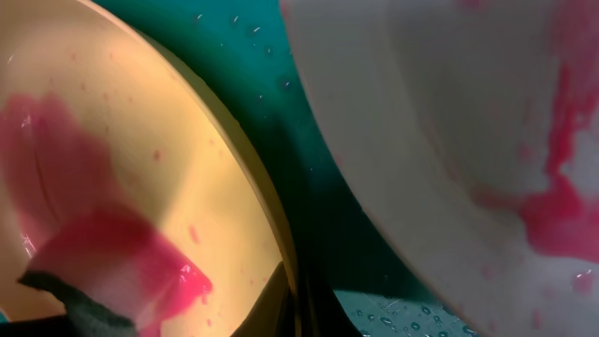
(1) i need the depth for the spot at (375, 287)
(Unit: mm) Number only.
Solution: 91
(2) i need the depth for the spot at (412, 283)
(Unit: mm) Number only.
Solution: 86
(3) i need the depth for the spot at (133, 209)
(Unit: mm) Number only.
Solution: 119
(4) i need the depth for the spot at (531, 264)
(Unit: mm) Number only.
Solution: 65
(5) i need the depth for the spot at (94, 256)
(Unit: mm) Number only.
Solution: 112
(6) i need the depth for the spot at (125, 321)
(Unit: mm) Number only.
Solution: 108
